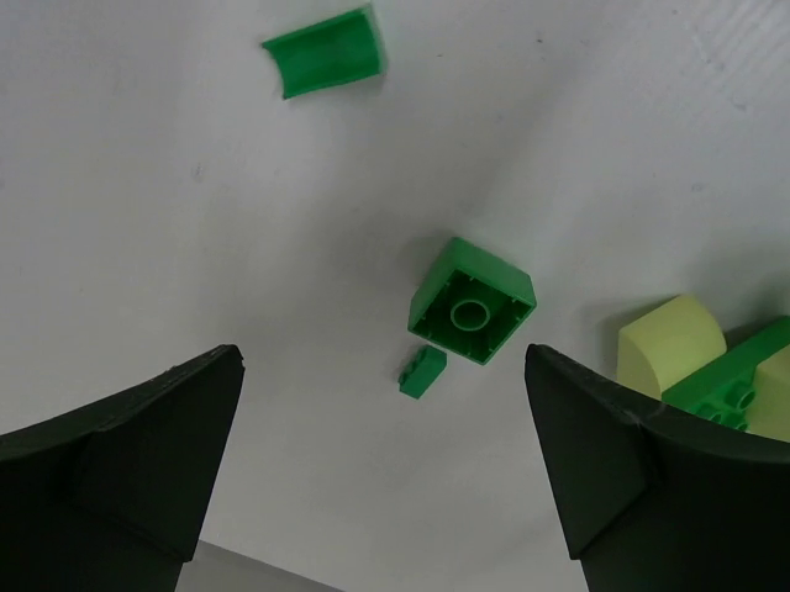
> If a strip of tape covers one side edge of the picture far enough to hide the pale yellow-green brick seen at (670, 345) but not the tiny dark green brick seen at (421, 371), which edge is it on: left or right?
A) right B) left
A)
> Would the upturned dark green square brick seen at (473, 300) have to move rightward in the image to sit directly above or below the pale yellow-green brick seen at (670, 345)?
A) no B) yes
B)
